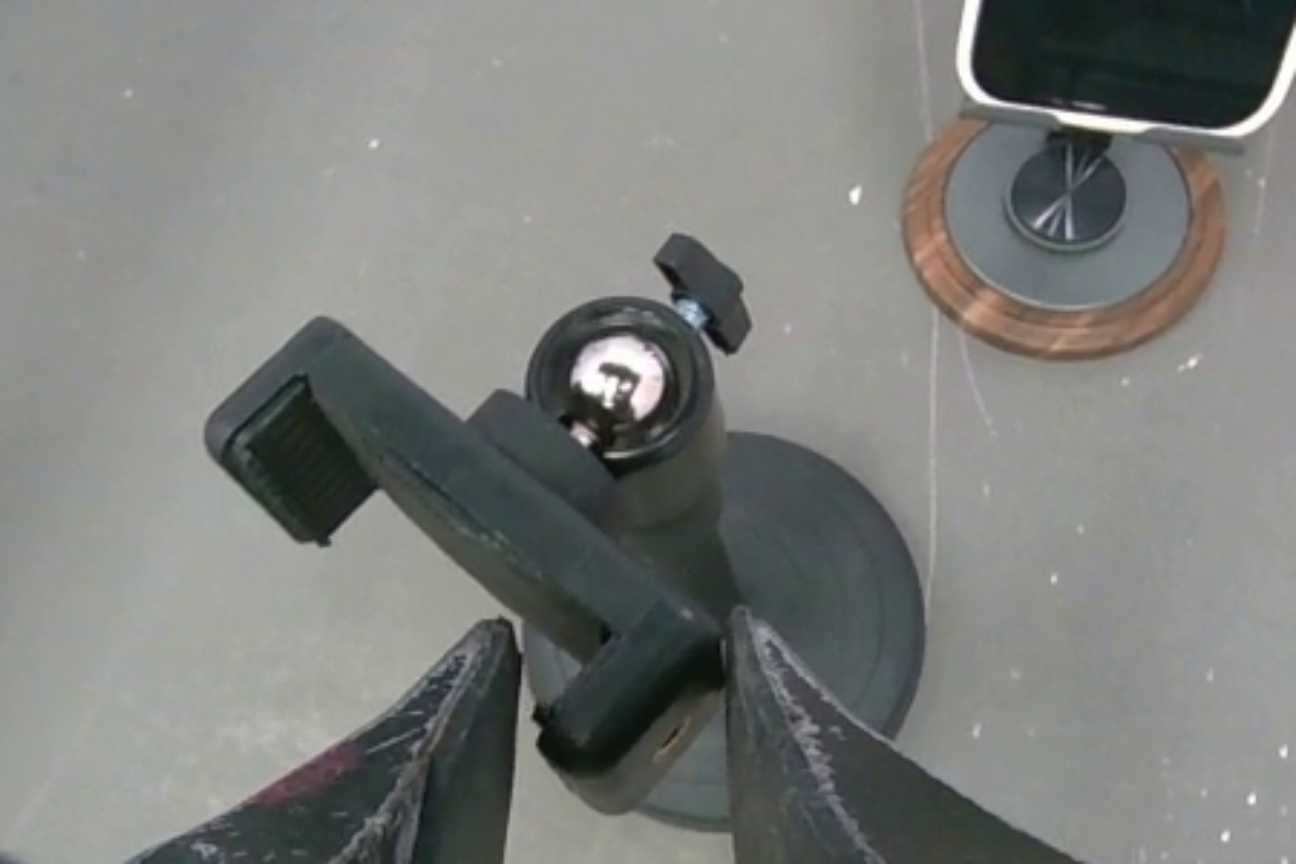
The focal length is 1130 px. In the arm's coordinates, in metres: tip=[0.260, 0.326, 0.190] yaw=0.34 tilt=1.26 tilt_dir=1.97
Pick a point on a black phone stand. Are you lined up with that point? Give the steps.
Black phone stand: pixel (594, 439)
Spot straight below the gripper: (622, 643)
Error right in the picture: about -0.003 m
Error up in the picture: about 0.028 m
Picture right, in the arm's axes = (cos(yaw), sin(yaw)) = (cos(0.34), sin(0.34)) = (0.943, 0.333)
Picture up, in the arm's axes = (-sin(yaw), cos(yaw)) = (-0.333, 0.943)
Move = error right * picture right + error up * picture up = -0.003 * (0.943, 0.333) + 0.028 * (-0.333, 0.943) = (-0.012, 0.025) m
New position = tip + move = (0.260, 0.326) + (-0.012, 0.025) = (0.248, 0.351) m
Distance to move = sqrt((-0.012)^2 + 0.025^2) = 0.028 m
Lined up (within 0.02 m)? 0.028 >= 0.02, so no
